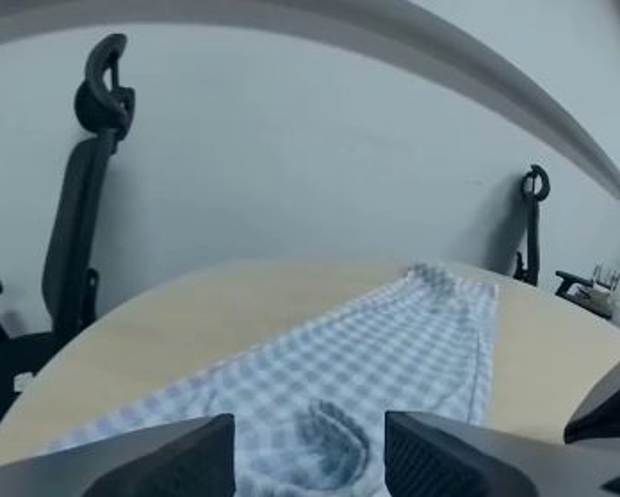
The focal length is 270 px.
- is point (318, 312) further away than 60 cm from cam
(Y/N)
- N
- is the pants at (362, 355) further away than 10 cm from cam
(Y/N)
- Y
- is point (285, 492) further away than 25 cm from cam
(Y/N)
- N
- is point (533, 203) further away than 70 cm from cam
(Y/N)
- Y
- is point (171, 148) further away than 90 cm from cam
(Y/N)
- N
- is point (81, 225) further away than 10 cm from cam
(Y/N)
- Y
